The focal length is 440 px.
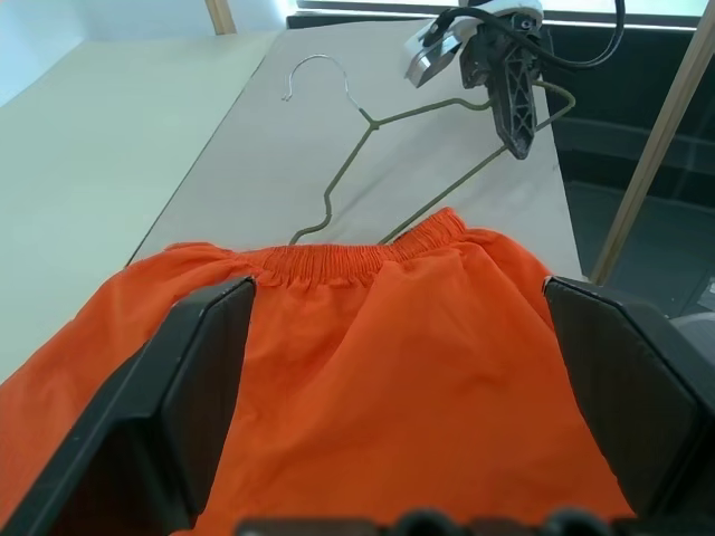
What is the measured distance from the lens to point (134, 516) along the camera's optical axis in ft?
0.205

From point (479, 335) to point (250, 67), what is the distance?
57.0cm

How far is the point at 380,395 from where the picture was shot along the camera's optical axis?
0.266 m

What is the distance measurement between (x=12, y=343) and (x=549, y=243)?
457mm

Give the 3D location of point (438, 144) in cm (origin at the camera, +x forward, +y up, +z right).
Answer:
(46.5, 12.9, 8.5)

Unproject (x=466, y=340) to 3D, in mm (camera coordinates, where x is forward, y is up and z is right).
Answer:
(283, -47, 69)

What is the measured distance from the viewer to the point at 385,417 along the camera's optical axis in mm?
262

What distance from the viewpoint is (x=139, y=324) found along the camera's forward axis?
1.034 feet

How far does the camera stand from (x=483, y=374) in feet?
0.892

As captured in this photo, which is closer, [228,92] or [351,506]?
[351,506]

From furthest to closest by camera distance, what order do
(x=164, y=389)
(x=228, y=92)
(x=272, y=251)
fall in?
(x=228, y=92), (x=272, y=251), (x=164, y=389)

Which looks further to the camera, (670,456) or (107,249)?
(107,249)

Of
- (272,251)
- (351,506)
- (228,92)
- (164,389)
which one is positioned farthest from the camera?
(228,92)

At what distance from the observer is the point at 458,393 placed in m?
0.268

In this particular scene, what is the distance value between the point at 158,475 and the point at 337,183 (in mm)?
401

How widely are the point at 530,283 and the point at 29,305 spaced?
1.427 feet

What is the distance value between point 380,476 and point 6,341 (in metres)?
0.345

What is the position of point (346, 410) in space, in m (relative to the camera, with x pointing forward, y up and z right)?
(0.260, -0.085, -0.007)

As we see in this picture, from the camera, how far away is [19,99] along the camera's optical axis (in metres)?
0.715

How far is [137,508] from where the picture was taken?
0.206 feet

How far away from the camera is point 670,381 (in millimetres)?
65

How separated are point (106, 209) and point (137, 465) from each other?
497 millimetres

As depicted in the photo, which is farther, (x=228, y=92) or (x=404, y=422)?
(x=228, y=92)
